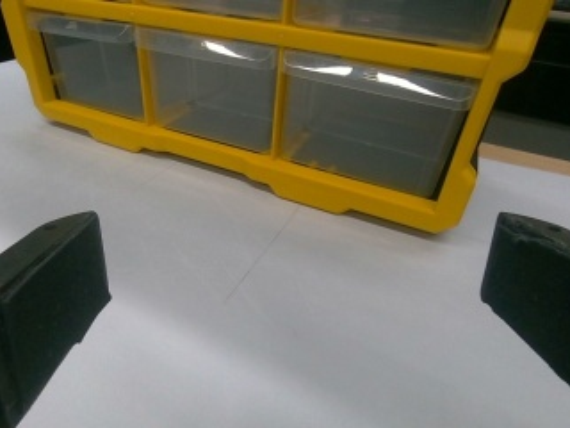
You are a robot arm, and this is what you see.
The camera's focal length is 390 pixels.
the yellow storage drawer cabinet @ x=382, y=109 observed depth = 9.6 in
